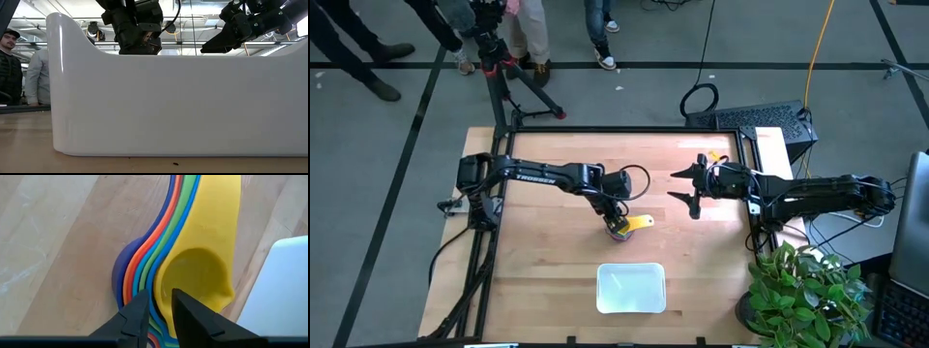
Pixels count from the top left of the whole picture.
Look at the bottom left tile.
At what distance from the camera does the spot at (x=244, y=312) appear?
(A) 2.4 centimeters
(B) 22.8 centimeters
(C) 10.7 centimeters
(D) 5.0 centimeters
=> B
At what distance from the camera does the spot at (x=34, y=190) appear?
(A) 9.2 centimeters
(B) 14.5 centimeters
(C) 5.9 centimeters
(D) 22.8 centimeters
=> B
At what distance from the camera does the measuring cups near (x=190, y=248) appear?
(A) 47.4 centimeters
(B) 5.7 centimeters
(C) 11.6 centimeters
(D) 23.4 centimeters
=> C
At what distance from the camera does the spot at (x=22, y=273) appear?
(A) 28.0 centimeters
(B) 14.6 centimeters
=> B
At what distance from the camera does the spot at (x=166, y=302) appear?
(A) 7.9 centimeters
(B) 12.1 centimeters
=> B
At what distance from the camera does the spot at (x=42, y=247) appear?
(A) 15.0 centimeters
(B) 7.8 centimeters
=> A
